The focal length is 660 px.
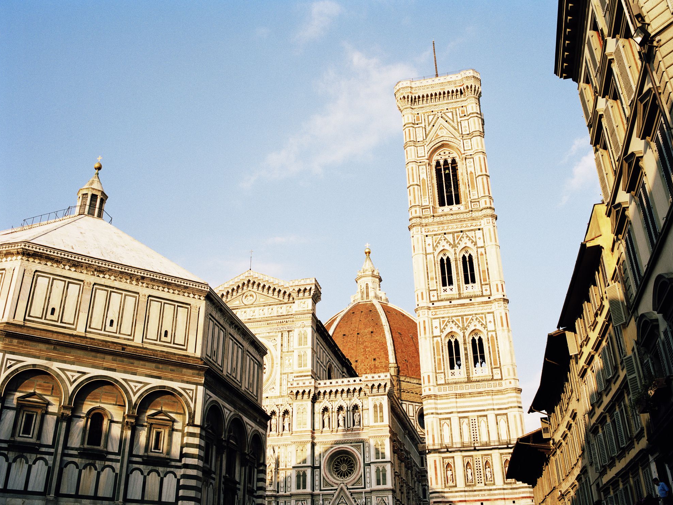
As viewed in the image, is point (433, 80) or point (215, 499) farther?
point (433, 80)

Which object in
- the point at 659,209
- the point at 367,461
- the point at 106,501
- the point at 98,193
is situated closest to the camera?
the point at 659,209

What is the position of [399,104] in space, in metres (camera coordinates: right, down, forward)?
(6.23, -14.62, 64.68)

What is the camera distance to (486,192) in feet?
190

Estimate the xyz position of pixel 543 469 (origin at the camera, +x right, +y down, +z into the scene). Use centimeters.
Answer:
(1144, 1199, 3620)

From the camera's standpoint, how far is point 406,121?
208ft

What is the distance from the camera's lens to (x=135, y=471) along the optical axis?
21.1 meters

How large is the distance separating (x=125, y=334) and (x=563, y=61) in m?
17.1

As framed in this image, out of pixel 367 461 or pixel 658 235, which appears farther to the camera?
pixel 367 461

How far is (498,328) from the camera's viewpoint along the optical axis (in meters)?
52.2

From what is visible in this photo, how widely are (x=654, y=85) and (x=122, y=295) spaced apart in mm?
18159

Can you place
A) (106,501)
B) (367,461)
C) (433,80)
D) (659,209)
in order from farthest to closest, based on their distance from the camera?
(433,80) > (367,461) > (106,501) > (659,209)

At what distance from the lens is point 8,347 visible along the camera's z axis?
20451 millimetres

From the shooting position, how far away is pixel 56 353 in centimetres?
2117

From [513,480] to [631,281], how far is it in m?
34.9

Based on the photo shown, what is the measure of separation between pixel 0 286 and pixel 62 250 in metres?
2.27

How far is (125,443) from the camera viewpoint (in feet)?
69.6

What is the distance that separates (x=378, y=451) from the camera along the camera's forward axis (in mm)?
48777

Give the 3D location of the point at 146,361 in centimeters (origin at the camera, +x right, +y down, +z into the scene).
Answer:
(-653, 375, 2260)

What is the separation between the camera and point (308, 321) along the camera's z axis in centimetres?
5428

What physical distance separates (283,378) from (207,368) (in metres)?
30.7

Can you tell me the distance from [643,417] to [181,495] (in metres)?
14.2

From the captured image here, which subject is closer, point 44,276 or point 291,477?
point 44,276
